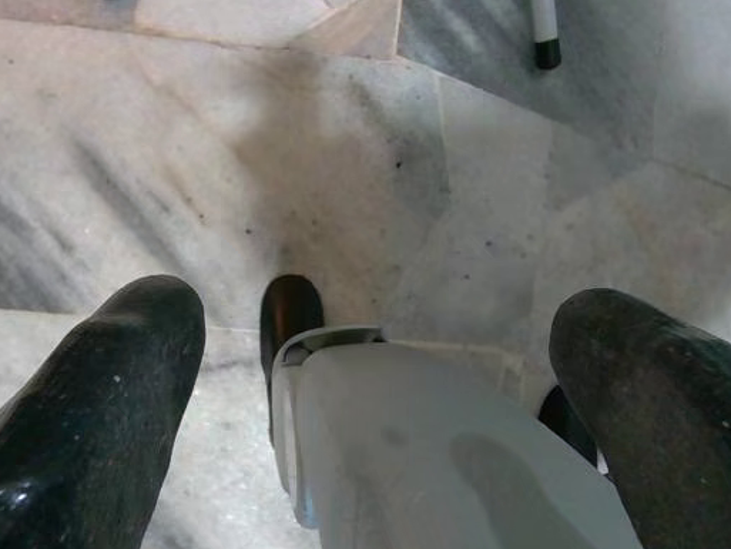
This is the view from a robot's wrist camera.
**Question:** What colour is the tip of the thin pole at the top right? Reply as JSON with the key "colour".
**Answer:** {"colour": "black"}

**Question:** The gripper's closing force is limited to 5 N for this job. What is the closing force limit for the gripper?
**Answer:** 5 N

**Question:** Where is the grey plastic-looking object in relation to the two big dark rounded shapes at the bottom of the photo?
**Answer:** The grey object is between the two dark rounded shapes.

**Question:** I'd like to know the distance between the marble floor near 49,131 and the spot at pixel 36,140. (in centimeters) Just the number.
**Answer:** 1.6

**Question:** Which is nearer to us in this shot, the spot at pixel 637,511 or the spot at pixel 459,60?
**Answer:** spot at pixel 637,511

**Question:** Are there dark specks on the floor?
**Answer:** Yes, there are a few.

